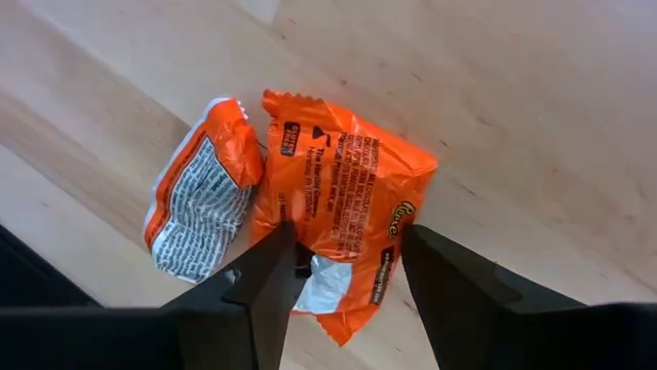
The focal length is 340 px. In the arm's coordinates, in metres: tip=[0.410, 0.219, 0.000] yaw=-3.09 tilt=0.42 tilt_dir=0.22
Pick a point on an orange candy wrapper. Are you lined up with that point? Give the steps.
Orange candy wrapper: at (345, 180)
Where the gripper would land: (358, 239)
Error right in the image ~ -0.002 m
Error up in the image ~ 0.025 m
Image right, in the arm's axes = (cos(yaw), sin(yaw)) = (cos(-3.09), sin(-3.09)) = (-0.999, -0.052)
Image up, in the arm's axes = (-sin(yaw), cos(yaw)) = (0.052, -0.999)
Move = error right * image right + error up * image up = -0.002 * (-0.999, -0.052) + 0.025 * (0.052, -0.999) = (0.003, -0.025) m
New position = tip + move = (0.410, 0.219) + (0.003, -0.025) = (0.413, 0.194) m
Length of the move = sqrt(0.003**2 + (-0.025)**2) = 0.025 m
Lined up (within 0.02 m)? 0.025 >= 0.02, so no
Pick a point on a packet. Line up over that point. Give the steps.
Packet: at (208, 178)
Where the gripper would land: (358, 239)
Error right in the image ~ -0.042 m
Error up in the image ~ 0.022 m
Image right, in the arm's axes = (cos(yaw), sin(yaw)) = (cos(-3.09), sin(-3.09)) = (-0.999, -0.052)
Image up, in the arm's axes = (-sin(yaw), cos(yaw)) = (0.052, -0.999)
Move = error right * image right + error up * image up = -0.042 * (-0.999, -0.052) + 0.022 * (0.052, -0.999) = (0.043, -0.020) m
New position = tip + move = (0.410, 0.219) + (0.043, -0.020) = (0.453, 0.199) m
Length of the move = sqrt(0.043**2 + (-0.020)**2) = 0.047 m
Already lined up (within 0.02 m)? 0.047 >= 0.02, so no
